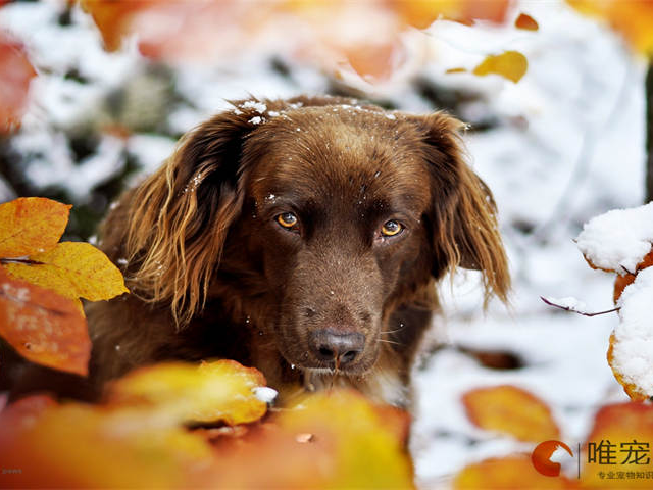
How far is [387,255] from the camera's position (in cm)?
289

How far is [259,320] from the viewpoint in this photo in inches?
121

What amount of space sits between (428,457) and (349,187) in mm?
2319

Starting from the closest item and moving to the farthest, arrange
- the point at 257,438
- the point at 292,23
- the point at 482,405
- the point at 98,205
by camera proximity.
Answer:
the point at 257,438 → the point at 482,405 → the point at 292,23 → the point at 98,205

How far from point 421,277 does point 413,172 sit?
580mm

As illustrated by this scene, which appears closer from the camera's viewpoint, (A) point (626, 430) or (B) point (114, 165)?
(A) point (626, 430)

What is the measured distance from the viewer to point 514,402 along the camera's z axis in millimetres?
2458

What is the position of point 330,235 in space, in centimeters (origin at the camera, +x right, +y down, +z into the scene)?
(1, -4, 273)

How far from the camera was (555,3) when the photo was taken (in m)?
3.60

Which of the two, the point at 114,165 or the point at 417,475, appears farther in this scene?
the point at 114,165

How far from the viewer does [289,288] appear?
272 centimetres

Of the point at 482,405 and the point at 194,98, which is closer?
the point at 482,405

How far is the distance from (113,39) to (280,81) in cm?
273

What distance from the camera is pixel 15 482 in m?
1.33

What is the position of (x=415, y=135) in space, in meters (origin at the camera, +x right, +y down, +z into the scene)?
(0.42, -0.51, 3.13)

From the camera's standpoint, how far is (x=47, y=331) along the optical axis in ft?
5.46

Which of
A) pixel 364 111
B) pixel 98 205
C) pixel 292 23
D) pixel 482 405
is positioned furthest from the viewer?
pixel 98 205

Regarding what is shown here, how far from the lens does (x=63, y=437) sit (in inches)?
51.9

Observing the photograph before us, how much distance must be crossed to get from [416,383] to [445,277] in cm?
80

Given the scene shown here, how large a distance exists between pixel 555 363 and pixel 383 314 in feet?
9.34

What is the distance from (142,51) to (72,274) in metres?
1.70

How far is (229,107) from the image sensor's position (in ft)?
10.3

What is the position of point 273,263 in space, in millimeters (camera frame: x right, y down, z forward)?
(-223, 80, 2848)
